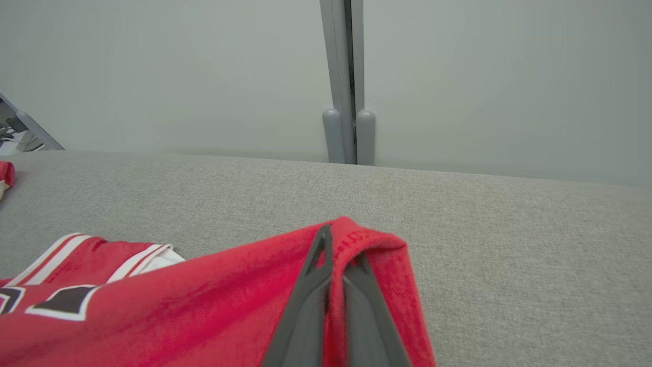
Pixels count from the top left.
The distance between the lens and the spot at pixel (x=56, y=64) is 63.4 centimetres.
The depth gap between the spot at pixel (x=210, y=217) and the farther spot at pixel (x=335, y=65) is 25.4 centimetres.
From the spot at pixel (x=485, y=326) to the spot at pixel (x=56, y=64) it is 94.1 centimetres.
